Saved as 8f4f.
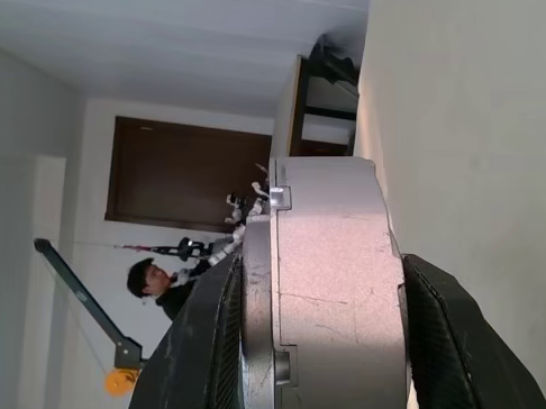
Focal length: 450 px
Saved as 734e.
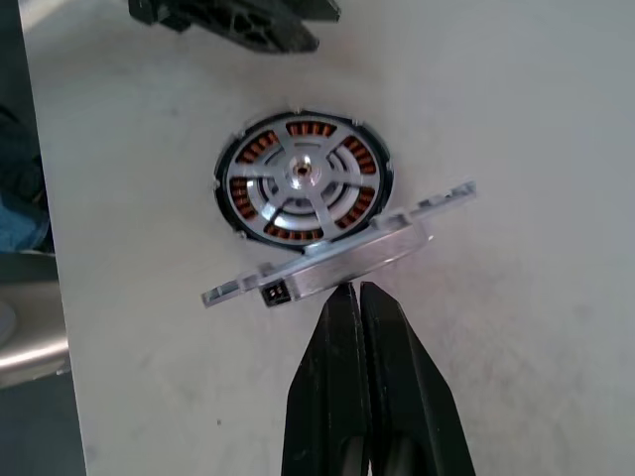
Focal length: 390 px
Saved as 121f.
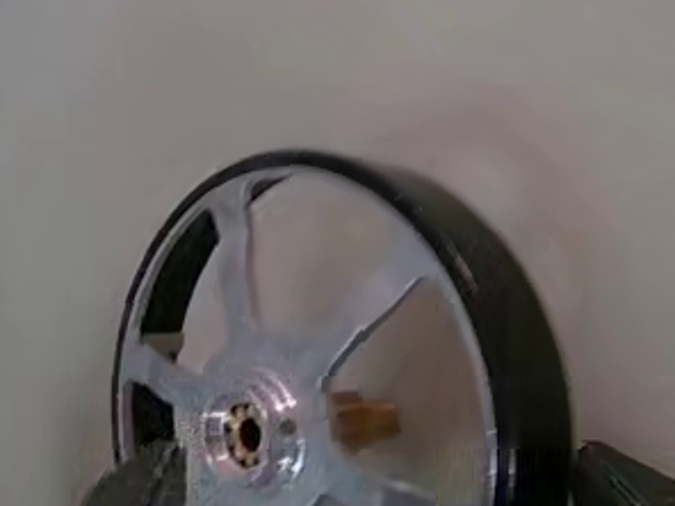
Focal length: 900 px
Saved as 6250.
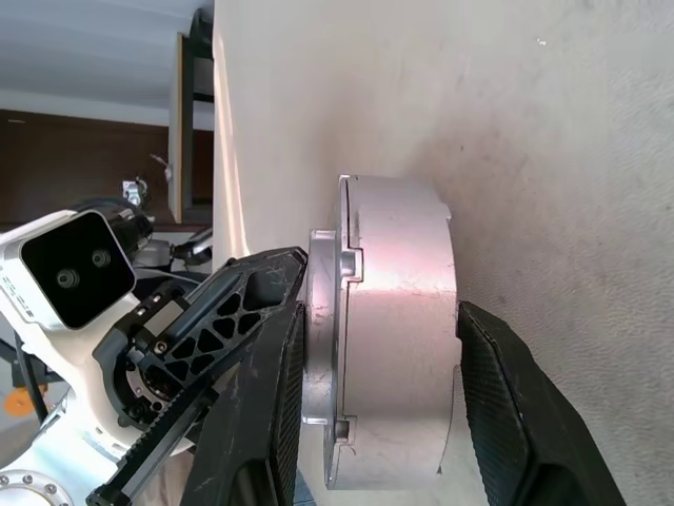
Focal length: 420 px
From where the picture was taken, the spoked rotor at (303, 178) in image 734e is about 18.4 cm away.
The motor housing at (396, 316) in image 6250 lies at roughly 8.2 cm from the camera.
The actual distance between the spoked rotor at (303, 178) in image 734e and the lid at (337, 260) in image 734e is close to 9.1 cm.
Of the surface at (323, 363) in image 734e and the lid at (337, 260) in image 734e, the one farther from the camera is the lid at (337, 260) in image 734e.
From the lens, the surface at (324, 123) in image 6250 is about 23.4 cm away.
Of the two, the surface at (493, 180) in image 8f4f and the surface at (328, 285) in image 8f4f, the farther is the surface at (493, 180) in image 8f4f.
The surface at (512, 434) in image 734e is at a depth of 16.4 cm.
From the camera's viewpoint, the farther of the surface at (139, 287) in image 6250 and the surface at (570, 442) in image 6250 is the surface at (139, 287) in image 6250.
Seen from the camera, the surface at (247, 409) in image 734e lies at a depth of 17.4 cm.
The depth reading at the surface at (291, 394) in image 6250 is 7.3 cm.
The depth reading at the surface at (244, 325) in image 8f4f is 8.5 cm.
